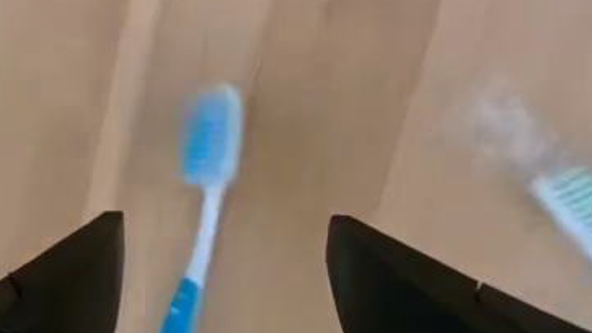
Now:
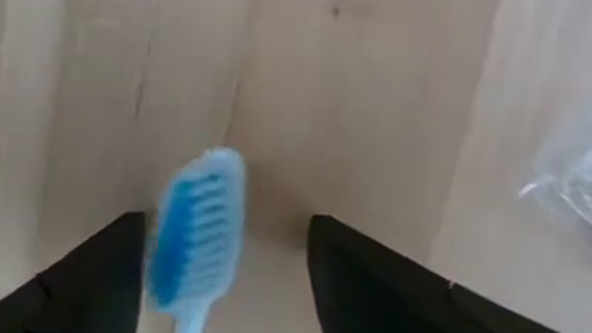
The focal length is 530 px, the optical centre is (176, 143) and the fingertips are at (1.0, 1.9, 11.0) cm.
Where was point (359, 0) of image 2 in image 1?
[342, 7]
